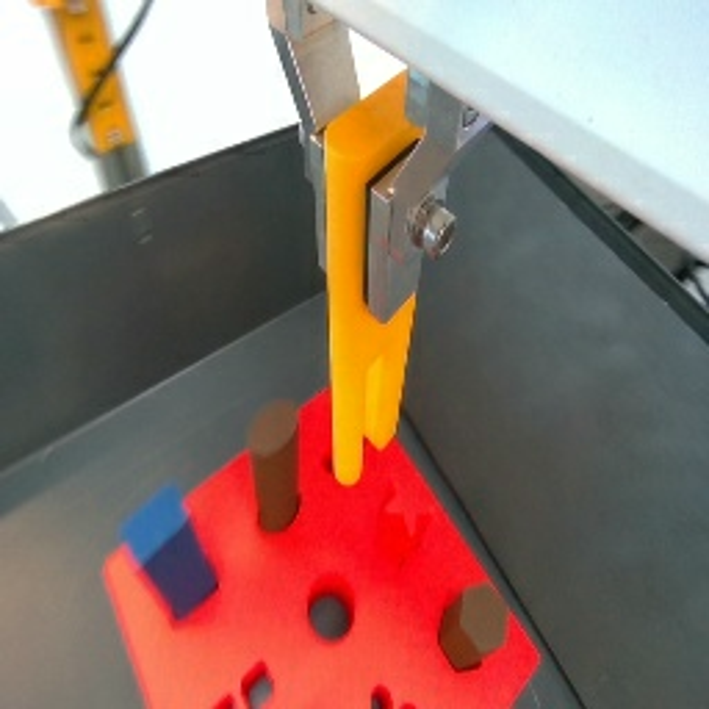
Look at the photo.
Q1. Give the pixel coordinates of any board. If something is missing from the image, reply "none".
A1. <416, 569>

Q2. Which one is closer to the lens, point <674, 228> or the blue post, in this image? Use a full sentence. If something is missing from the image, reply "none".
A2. Between point <674, 228> and the blue post, the one more in the foreground is point <674, 228>.

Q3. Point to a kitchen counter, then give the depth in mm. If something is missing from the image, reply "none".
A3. none

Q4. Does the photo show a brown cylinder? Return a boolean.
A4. True

